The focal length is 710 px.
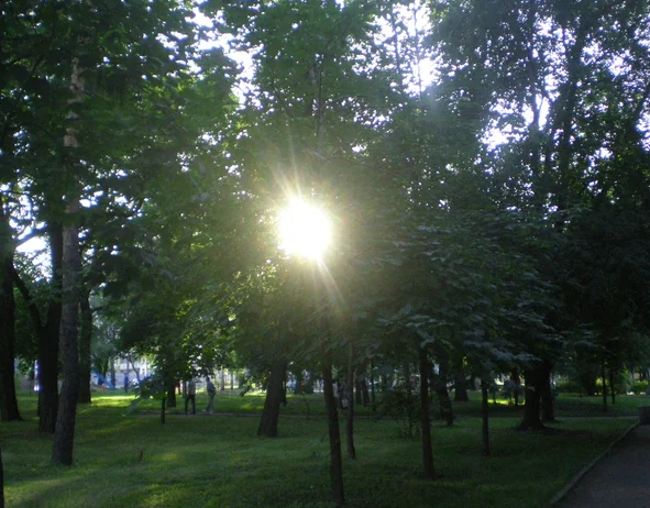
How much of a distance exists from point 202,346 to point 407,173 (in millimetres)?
4268

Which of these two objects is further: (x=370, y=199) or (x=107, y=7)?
(x=370, y=199)

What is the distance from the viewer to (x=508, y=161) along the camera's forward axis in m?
19.7

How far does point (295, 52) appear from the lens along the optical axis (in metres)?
8.49

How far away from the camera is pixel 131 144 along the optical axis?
7.78 metres

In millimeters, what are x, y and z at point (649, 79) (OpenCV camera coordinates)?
(9731, -5228, 21372)

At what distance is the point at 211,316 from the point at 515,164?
13.5 meters

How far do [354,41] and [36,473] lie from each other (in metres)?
10.8

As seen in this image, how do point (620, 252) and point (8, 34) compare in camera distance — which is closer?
point (8, 34)

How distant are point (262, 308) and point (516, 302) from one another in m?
4.63

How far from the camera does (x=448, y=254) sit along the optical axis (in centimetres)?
866

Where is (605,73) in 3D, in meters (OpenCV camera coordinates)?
(8.24, -5.32, 20.94)

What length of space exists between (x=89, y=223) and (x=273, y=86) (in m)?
4.12

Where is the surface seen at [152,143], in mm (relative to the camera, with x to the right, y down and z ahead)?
(-1879, -1203, 7756)

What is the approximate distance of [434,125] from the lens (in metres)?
14.9

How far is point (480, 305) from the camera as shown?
9.17m

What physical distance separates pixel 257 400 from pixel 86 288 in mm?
43611

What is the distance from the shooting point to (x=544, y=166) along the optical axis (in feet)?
68.8

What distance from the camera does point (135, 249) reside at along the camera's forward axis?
6.24 metres

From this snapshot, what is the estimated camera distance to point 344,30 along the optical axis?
1021 centimetres

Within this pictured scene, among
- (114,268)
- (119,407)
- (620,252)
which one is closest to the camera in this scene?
(114,268)

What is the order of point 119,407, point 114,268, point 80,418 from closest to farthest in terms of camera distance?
point 114,268 < point 80,418 < point 119,407

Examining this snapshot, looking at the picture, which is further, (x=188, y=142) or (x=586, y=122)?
(x=586, y=122)
